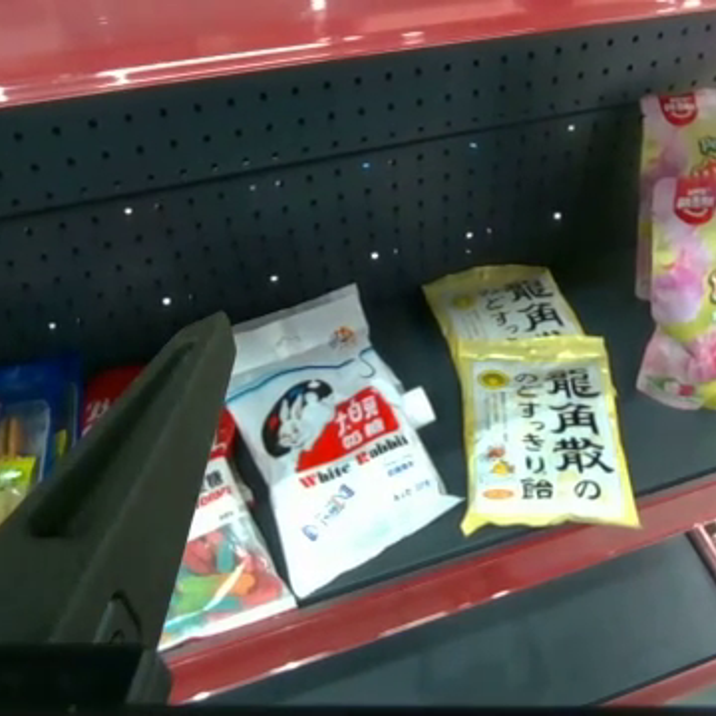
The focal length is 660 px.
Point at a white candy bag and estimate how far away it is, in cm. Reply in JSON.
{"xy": [337, 450], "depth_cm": 49.6}
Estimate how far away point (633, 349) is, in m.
0.620
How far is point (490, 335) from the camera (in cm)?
60.4
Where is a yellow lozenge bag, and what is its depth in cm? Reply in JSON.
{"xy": [549, 478], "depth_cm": 49.8}
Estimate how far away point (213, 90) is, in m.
0.477
